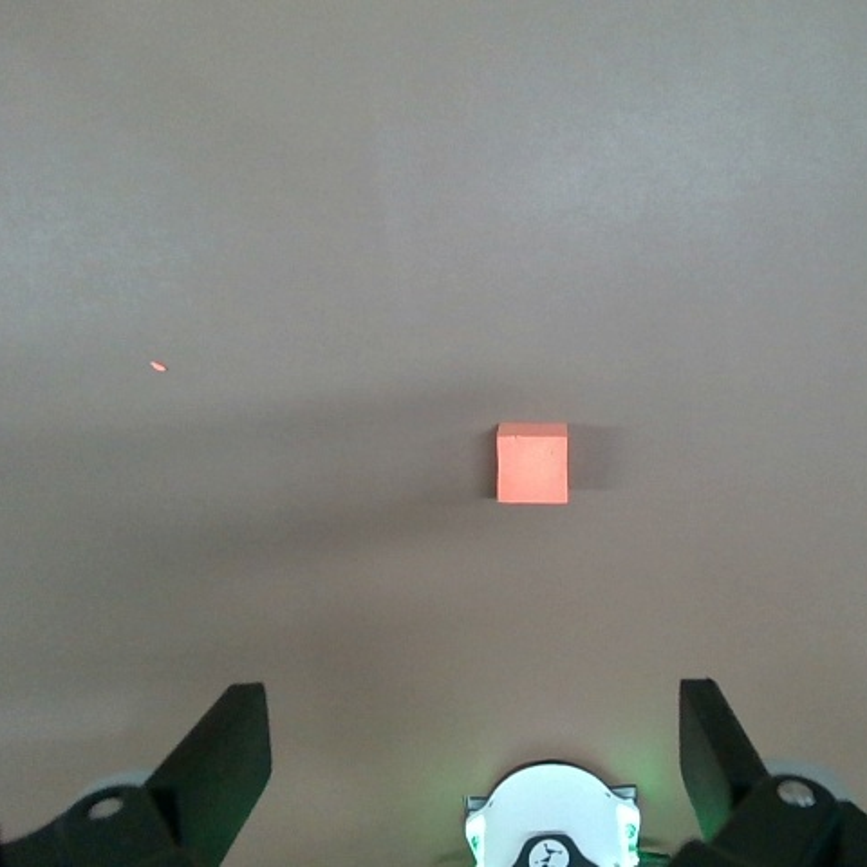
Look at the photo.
Measured against the claw, the orange block lies right.
Looking down the gripper's axis, the fingertips are behind the orange block by 44.3 centimetres.
